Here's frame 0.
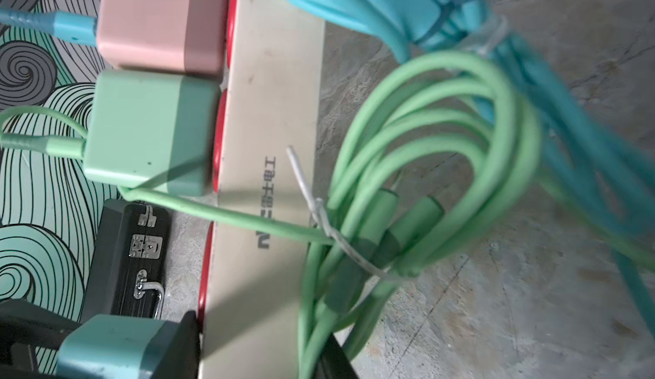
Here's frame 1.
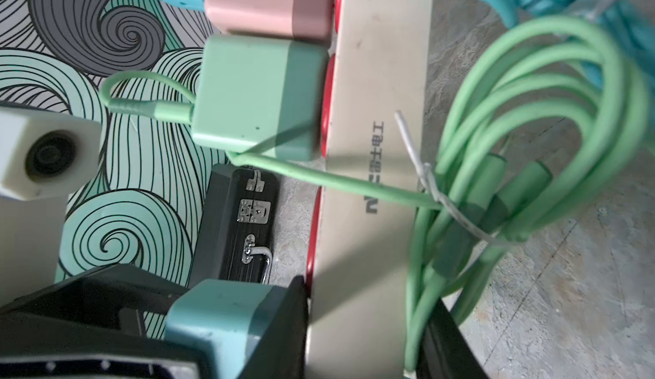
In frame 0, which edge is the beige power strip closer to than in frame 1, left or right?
left

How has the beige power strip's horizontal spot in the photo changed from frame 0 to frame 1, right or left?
right

